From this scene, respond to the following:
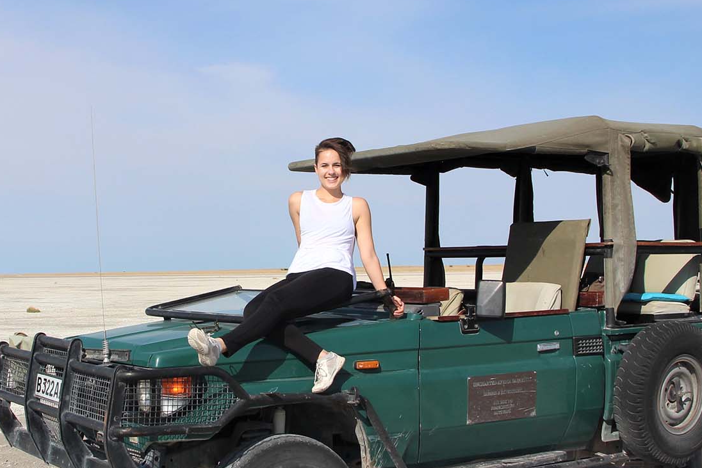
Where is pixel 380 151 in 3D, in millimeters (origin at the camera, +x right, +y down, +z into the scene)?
(208, -581, 6920)

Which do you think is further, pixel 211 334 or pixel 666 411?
pixel 666 411

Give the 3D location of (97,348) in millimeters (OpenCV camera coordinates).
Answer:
(-1361, 615, 5190)

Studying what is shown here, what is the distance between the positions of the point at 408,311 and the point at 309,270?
714 mm

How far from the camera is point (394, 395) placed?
548cm

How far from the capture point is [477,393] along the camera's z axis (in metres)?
5.82

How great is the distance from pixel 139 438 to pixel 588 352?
3076 mm

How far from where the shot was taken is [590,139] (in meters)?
6.43

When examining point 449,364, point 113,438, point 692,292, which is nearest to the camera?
point 113,438

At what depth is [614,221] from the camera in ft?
21.4

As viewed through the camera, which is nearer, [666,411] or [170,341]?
[170,341]

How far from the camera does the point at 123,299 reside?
3683 centimetres

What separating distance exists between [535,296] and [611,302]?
51cm

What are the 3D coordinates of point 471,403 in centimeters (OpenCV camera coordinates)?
(71, 100, 579)

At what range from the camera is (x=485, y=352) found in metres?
5.89

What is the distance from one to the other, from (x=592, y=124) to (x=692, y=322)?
1.58 m

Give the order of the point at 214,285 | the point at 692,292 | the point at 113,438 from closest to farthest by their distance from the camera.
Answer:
1. the point at 113,438
2. the point at 692,292
3. the point at 214,285

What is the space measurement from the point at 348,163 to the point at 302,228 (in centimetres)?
46

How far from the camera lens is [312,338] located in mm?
5316

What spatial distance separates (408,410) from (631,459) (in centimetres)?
185

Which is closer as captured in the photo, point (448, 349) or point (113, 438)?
point (113, 438)

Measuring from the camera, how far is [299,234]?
18.8 feet

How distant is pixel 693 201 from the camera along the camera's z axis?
29.0 ft
